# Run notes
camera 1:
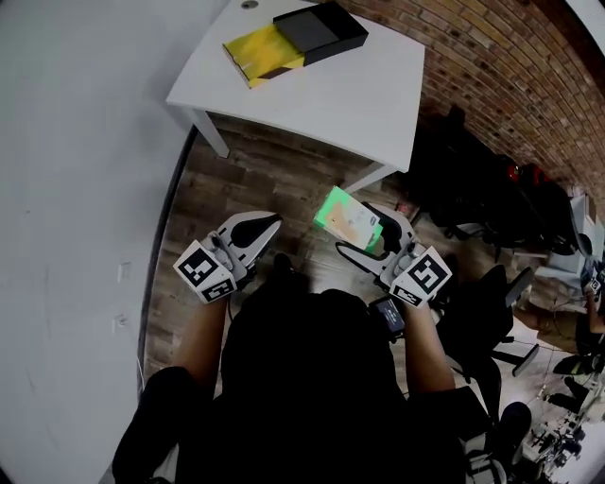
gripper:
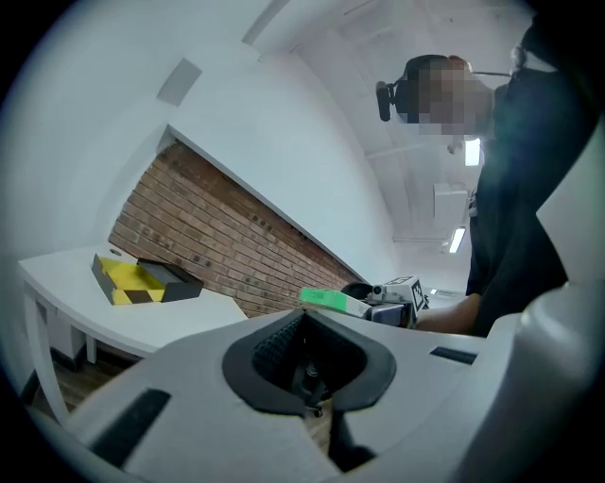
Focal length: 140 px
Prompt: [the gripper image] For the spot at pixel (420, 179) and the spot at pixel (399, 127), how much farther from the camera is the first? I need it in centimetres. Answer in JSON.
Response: {"answer_cm": 52.5}

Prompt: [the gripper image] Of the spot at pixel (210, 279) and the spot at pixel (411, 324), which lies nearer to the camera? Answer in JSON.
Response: {"answer": "spot at pixel (411, 324)"}

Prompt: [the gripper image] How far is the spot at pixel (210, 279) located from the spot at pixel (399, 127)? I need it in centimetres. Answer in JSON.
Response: {"answer_cm": 269.2}

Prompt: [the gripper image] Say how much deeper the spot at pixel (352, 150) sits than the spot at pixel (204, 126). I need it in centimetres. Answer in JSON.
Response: {"answer_cm": 112.8}

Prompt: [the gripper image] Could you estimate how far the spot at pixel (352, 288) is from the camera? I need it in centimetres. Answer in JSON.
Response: {"answer_cm": 78.0}

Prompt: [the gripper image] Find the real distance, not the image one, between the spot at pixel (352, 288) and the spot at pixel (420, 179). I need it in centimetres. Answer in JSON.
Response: {"answer_cm": 250.3}

